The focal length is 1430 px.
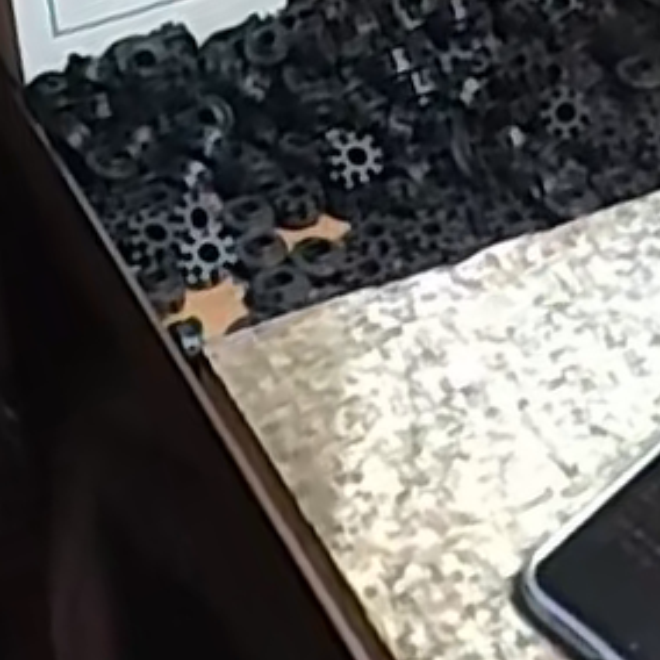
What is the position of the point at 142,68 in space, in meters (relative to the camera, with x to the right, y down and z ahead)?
(-0.067, -0.094, 0.509)

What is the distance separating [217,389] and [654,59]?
245 mm

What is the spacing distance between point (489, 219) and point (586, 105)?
0.067 metres

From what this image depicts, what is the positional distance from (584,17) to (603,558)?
0.283m

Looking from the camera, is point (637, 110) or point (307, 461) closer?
point (307, 461)

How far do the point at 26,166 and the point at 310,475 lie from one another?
2.497ft

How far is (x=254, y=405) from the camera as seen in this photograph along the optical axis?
1.376 ft

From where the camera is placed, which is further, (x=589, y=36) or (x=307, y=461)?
(x=589, y=36)

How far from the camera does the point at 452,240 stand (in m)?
0.499

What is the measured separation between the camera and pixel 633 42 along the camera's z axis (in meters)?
0.577

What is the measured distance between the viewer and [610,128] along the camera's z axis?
527mm

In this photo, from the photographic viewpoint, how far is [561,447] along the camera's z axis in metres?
0.411

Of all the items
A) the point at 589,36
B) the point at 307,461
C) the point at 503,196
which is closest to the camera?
the point at 307,461

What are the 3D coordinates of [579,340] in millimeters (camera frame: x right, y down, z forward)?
(75, 3, 443)

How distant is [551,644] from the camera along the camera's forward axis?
14.31 inches

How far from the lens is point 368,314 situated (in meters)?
0.447

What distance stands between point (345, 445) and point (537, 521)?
2.21 inches

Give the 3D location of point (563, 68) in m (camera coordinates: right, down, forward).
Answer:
(0.089, -0.100, 0.548)

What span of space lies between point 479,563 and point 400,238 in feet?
0.485

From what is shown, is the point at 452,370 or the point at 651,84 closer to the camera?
the point at 452,370

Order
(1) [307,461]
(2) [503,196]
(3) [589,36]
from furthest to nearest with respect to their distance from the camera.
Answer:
(3) [589,36] → (2) [503,196] → (1) [307,461]

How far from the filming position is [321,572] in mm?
388

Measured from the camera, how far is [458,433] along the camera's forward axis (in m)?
0.414
